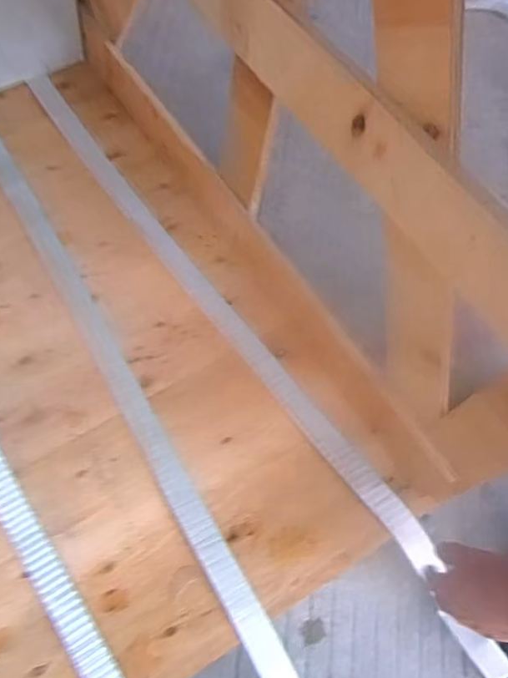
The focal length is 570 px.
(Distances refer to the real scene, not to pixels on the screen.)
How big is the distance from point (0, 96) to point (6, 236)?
0.30 m

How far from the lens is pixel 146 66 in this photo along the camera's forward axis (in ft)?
4.03

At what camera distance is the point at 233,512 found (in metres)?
0.69

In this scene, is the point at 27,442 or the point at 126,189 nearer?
the point at 27,442

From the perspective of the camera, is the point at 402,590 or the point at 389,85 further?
the point at 402,590

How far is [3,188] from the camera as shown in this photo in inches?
35.05

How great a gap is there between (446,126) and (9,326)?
58.8cm

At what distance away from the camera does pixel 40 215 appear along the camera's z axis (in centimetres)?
86.7

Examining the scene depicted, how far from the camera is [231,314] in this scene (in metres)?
0.82

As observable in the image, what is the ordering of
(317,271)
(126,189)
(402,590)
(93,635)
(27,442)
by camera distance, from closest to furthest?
(93,635) < (27,442) < (402,590) < (126,189) < (317,271)

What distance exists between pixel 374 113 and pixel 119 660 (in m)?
0.60

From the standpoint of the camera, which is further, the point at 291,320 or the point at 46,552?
the point at 291,320

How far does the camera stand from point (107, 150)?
37.53 inches

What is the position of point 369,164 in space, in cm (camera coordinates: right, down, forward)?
(10.1, -15.4, 54.6)

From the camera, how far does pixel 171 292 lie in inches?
32.76

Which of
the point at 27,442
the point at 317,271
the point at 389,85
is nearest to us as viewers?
the point at 389,85

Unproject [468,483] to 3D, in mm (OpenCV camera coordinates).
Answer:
(239, 165, 659)

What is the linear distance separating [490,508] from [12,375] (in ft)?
2.34

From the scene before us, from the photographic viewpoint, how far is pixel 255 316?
826mm

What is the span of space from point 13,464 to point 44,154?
0.52 meters

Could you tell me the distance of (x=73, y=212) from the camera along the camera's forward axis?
87.9cm

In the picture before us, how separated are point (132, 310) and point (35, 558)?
1.168 feet

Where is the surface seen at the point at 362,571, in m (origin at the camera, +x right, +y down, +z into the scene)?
(0.151, 0.326, 0.795)
